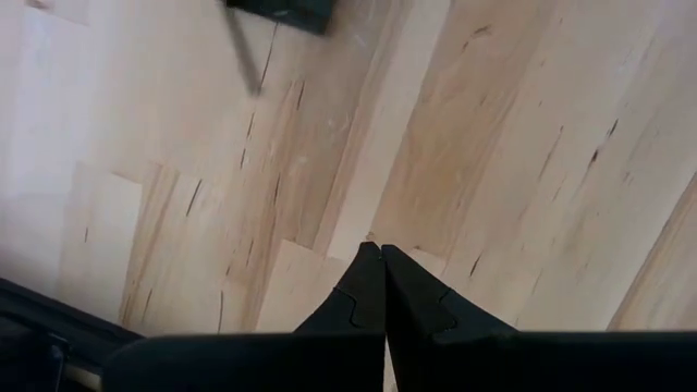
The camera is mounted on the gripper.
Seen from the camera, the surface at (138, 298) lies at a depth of 8.4 inches.
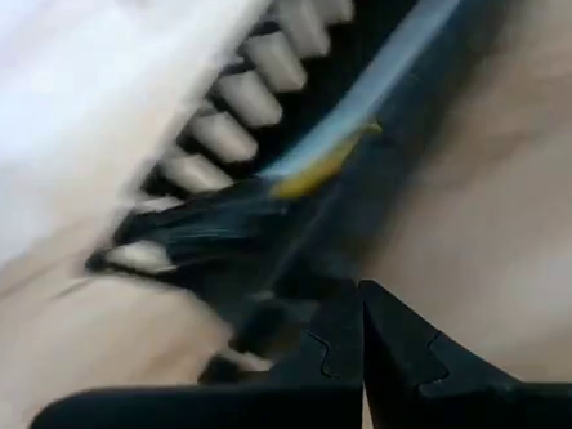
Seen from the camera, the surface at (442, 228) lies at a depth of 5.1 inches.
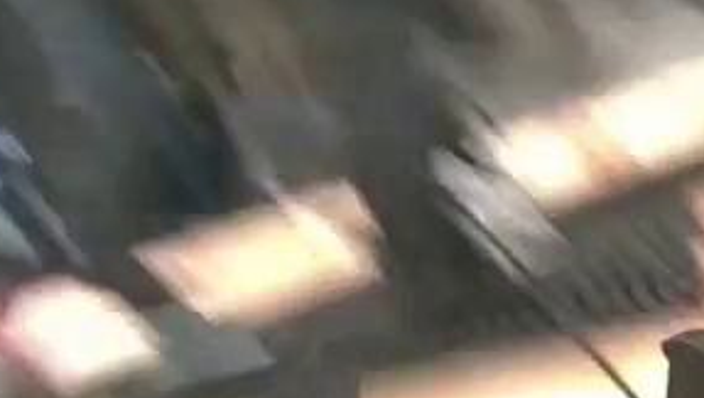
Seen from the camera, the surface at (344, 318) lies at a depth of 22.7 inches.
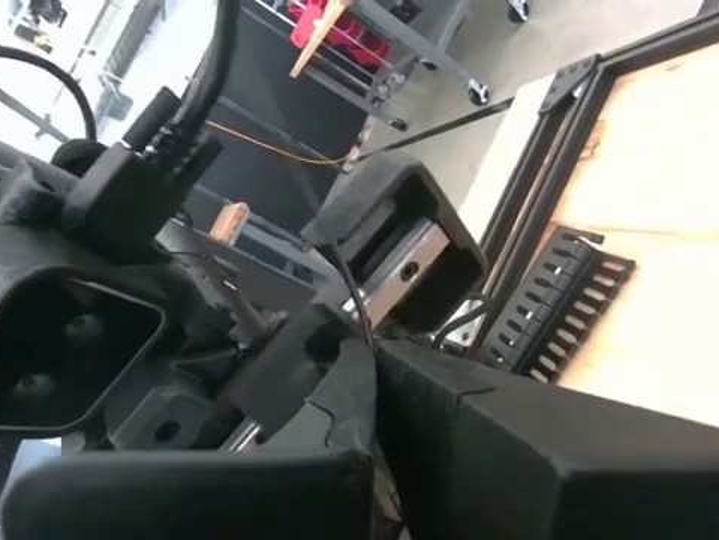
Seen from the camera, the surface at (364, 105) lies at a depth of 170.8 inches.
